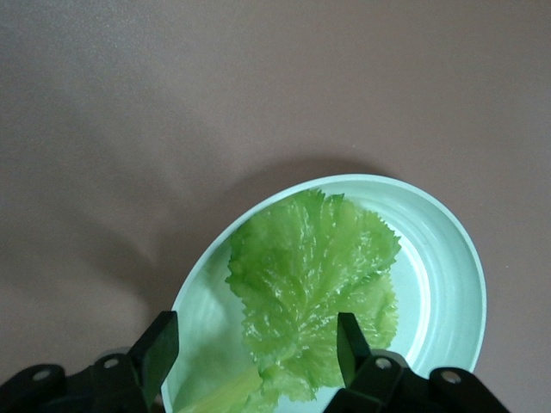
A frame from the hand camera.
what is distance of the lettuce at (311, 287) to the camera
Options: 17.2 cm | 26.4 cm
17.2 cm
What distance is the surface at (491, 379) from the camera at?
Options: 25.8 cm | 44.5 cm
25.8 cm
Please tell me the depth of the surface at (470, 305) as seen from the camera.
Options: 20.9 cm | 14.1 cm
20.9 cm
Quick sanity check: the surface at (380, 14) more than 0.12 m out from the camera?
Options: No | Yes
Yes
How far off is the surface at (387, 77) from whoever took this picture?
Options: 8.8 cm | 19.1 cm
19.1 cm
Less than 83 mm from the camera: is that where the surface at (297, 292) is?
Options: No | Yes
No
